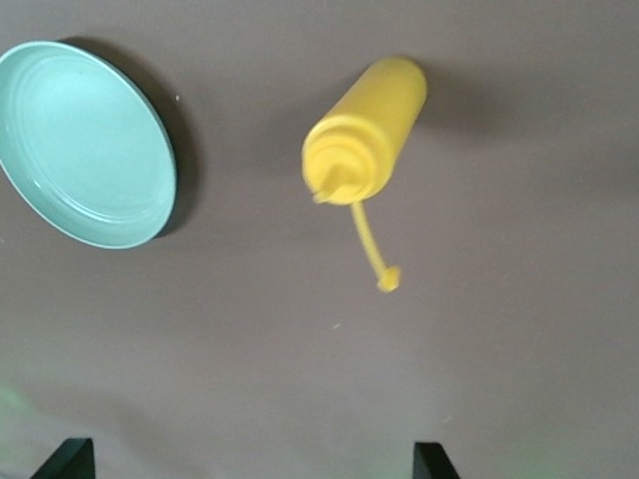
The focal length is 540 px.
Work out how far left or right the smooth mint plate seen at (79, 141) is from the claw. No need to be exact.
Left 19 cm.

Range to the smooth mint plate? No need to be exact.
51 cm.

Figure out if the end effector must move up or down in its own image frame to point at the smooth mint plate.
Up.

